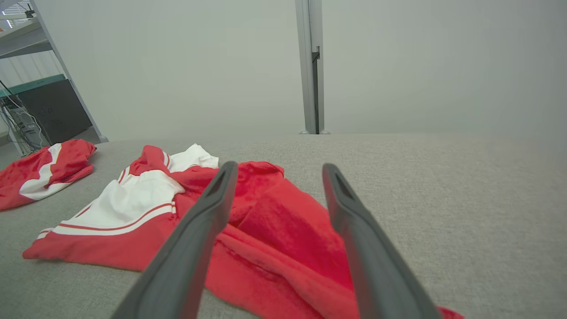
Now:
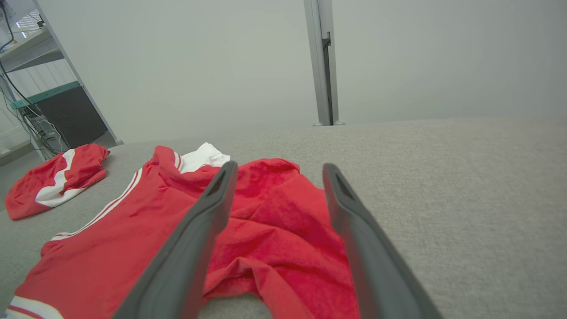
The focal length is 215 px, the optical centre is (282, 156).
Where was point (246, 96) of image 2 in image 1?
[236, 101]
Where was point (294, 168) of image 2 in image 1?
[279, 171]
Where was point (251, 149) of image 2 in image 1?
[239, 152]
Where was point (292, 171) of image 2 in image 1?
[277, 174]
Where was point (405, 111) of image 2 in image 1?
[387, 124]
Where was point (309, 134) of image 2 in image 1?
[295, 141]
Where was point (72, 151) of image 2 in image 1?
[59, 146]
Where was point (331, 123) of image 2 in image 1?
[317, 132]
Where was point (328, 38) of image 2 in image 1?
[317, 52]
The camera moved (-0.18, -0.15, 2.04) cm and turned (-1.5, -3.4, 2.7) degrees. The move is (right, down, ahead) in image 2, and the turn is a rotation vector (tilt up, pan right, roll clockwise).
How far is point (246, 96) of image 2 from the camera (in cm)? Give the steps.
In image 1: (236, 101)
Lens distortion: small
With the camera's turn undone = (236, 101) rotated by (1.5, 3.4, -2.7) degrees = (246, 98)
Parallax in y = 98 - 96 = 2 px, too small to triangulate
Depth ~ 71.1 cm
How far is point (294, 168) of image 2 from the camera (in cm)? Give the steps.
In image 1: (279, 171)
Lens distortion: small
With the camera's turn undone = (279, 171) rotated by (1.5, 3.4, -2.7) degrees = (292, 165)
Parallax in y = 165 - 168 = -3 px, too small to triangulate
Depth ~ 23.8 cm
